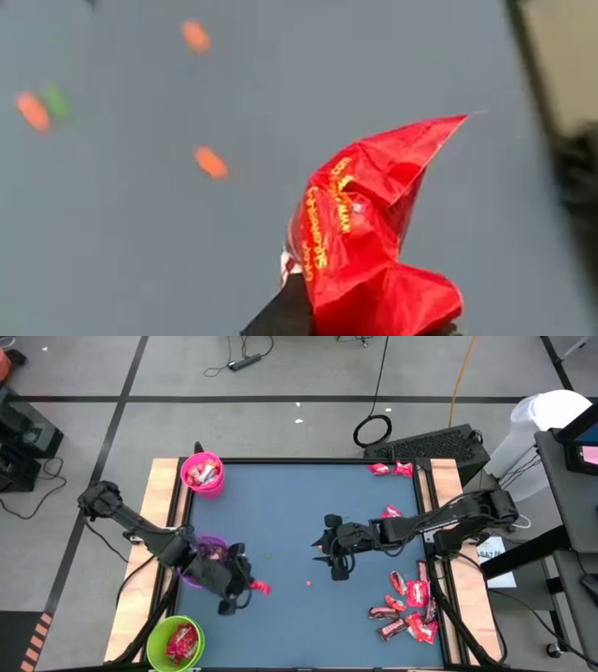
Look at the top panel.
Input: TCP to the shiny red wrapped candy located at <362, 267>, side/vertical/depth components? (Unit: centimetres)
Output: 0.3 to the right, 2.0 up and 2.3 back
